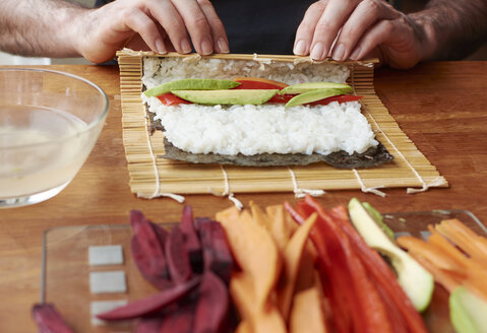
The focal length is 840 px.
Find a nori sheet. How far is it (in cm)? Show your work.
Position in the image: (279, 159)
Edges: (165, 149), (388, 161)
Apparent size = sqrt((388 - 165)**2 + (161 - 149)**2) = 223 px
Physical size ~ 18.9 cm
Distance from the camera = focal length * physical size / apparent size = 840 * 18.9 / 223 = 71.2 cm
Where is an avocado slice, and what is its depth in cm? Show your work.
Position in the image: (397, 256)
Edges: (350, 200), (430, 301)
Apparent size = sqrt((430 - 350)**2 + (301 - 200)**2) = 129 px
Physical size ~ 8.7 cm
Distance from the camera = focal length * physical size / apparent size = 840 * 8.7 / 129 = 56.7 cm
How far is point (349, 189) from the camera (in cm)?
67.8
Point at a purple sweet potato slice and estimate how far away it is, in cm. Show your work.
Position in the image: (150, 303)
Edges: (99, 318), (198, 283)
Apparent size = sqrt((198 - 99)**2 + (318 - 283)**2) = 105 px
Physical size ~ 6.5 cm
Distance from the camera = focal length * physical size / apparent size = 840 * 6.5 / 105 = 52.0 cm
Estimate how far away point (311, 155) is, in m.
0.709
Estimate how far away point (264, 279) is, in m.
0.519
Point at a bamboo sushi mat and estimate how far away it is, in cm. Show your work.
Position in the image: (263, 178)
Edges: (123, 141), (443, 178)
Apparent size = sqrt((443 - 123)**2 + (178 - 141)**2) = 322 px
Physical size ~ 26.7 cm
Distance from the camera = focal length * physical size / apparent size = 840 * 26.7 / 322 = 69.7 cm
